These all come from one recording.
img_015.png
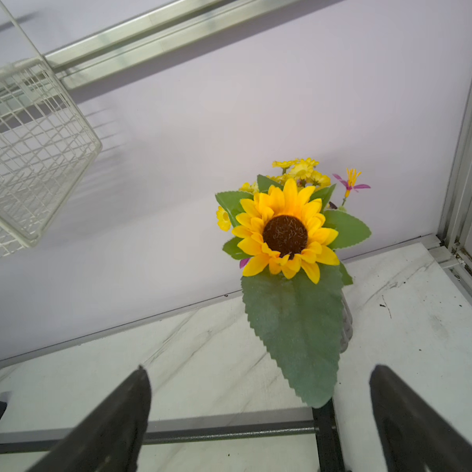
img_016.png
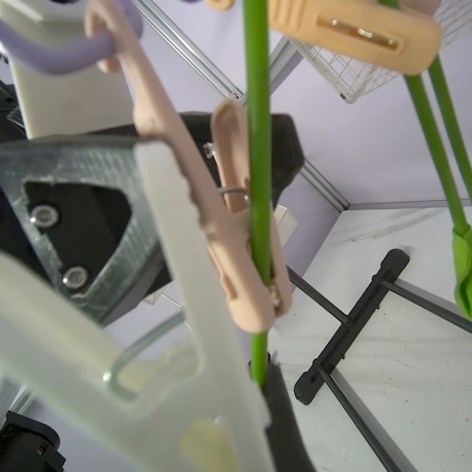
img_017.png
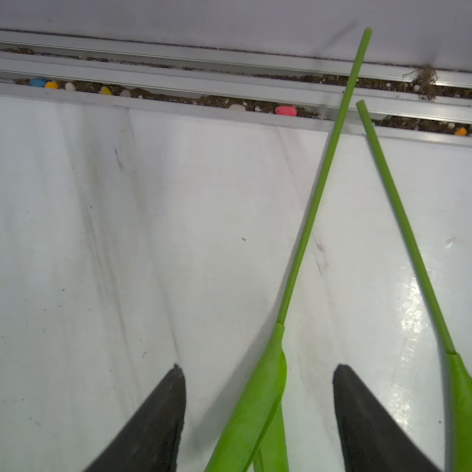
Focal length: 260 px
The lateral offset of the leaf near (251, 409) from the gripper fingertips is 4 millimeters left.
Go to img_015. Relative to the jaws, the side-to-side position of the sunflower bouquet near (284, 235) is 20 millimeters right.
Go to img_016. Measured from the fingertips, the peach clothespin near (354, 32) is 111 millimeters away.
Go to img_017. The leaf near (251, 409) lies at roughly 147 millimeters from the camera.
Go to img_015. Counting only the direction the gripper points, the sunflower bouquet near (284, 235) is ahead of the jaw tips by 121 millimeters.
